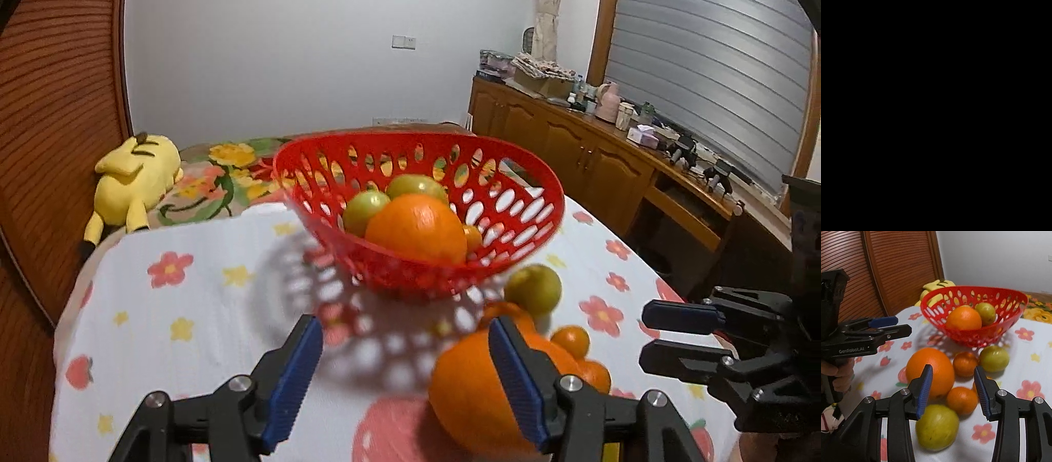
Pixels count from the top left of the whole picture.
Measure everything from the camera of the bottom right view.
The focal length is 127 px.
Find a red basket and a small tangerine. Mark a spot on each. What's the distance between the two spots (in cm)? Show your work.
Red basket: pixel (1000, 327), depth ≈ 19.7 cm
Small tangerine: pixel (965, 363), depth ≈ 21.1 cm
Gap in the image plane ≈ 8.3 cm
Depth gap = 21.1 - 19.7 = 1.4 cm
Total distance = √(gap in the image plane² + depth gap²) = √(8.3² + 1.4²) = 8.4 cm
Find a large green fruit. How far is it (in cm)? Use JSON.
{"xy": [938, 427], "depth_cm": 11.6}
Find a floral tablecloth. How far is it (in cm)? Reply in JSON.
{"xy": [1049, 363], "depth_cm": 20.8}
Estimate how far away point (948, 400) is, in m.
0.161
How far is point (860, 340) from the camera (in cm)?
11.3
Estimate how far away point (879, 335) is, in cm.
14.4
